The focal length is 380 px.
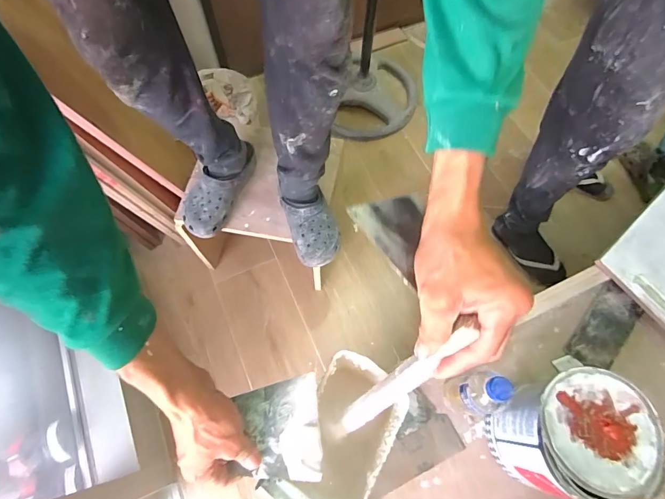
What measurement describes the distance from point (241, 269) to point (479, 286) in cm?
95.1

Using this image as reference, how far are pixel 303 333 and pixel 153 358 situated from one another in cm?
79.7

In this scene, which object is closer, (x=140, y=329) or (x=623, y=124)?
(x=140, y=329)

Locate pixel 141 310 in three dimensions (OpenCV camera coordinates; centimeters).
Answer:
(-15.6, 4.9, 31.1)

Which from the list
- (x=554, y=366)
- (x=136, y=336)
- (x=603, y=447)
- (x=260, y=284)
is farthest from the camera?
(x=260, y=284)

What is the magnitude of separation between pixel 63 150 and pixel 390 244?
24.0 cm

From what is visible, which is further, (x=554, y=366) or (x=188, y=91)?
(x=554, y=366)

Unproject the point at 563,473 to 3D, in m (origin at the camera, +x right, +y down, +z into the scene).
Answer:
(0.288, 0.280, 0.489)

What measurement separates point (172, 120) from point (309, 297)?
2.122 feet

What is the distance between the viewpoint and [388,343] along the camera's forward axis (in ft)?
3.470

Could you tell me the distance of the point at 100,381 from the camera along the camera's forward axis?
34.49 inches

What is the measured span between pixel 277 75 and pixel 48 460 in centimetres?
87.9

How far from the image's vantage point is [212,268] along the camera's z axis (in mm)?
1132

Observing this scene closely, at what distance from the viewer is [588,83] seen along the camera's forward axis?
776 millimetres

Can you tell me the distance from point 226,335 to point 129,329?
838 millimetres

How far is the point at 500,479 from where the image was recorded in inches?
26.24

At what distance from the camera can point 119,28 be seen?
44.3 cm

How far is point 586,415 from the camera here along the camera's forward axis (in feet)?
1.699

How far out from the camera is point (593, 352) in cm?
74.1

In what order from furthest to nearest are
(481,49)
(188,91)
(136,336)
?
(188,91) > (136,336) > (481,49)

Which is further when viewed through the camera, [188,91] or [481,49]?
[188,91]

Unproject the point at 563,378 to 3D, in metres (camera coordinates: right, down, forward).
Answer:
(0.317, 0.176, 0.534)

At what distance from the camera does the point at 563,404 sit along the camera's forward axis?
20.60 inches
